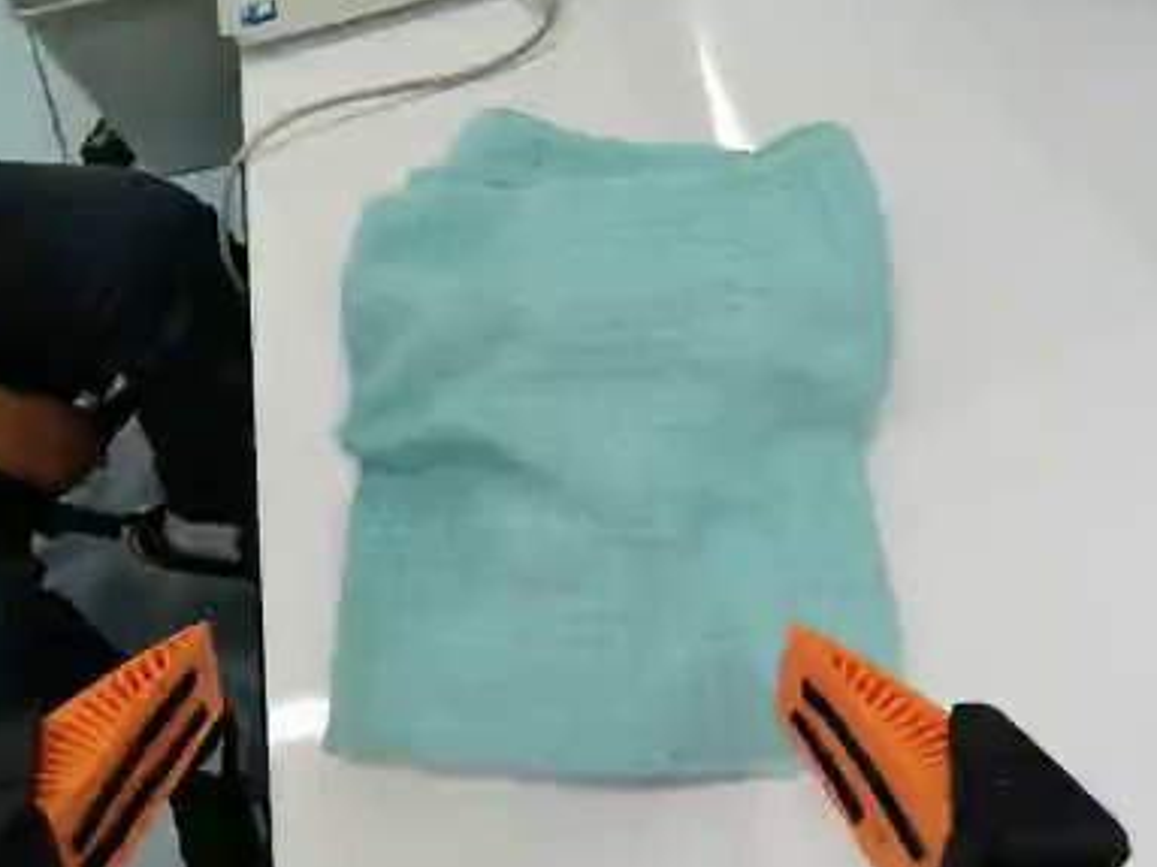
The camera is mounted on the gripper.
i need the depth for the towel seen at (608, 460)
Maybe 21 centimetres.
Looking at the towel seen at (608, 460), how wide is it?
Looks like 16 centimetres.
